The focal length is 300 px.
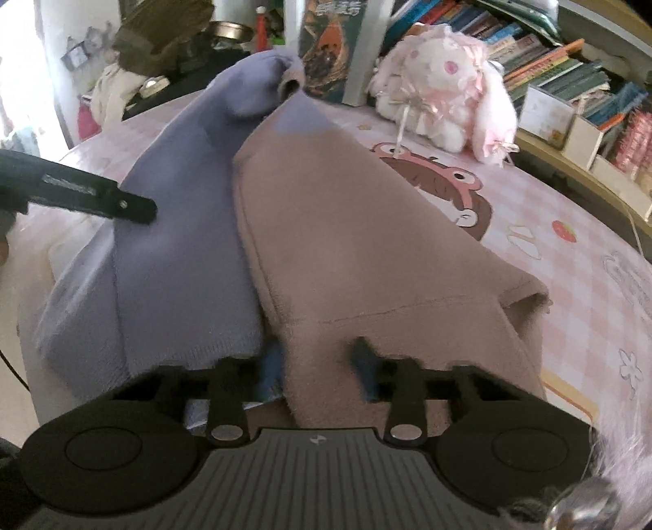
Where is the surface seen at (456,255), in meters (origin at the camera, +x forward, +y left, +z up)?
(0.195, -0.098, 0.011)

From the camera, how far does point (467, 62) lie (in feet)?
0.913

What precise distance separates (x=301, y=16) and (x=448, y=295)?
0.594 metres

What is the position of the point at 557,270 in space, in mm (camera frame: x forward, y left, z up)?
(222, -230, 1)

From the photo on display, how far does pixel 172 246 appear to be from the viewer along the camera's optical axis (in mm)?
204

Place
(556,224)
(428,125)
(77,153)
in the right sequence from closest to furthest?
1. (556,224)
2. (428,125)
3. (77,153)

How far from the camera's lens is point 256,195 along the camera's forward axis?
0.753 feet

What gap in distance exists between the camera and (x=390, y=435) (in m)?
0.055

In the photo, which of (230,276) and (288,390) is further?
(230,276)

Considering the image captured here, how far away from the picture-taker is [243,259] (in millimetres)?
181

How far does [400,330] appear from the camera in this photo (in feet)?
0.483

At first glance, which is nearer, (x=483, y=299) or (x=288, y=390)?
(x=288, y=390)

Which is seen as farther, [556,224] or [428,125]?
[428,125]

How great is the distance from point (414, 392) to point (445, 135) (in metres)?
0.374

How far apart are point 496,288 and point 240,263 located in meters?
0.167

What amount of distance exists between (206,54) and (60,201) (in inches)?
27.45

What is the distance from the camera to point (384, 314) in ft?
0.506

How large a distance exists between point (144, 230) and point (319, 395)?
7.05 inches

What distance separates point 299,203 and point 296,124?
0.106 m

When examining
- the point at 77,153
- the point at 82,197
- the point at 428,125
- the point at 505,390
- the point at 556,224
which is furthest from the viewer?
the point at 77,153

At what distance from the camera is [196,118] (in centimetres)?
23.5

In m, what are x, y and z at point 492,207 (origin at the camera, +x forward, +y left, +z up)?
(0.280, -0.189, 0.068)

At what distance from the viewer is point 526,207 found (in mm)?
287
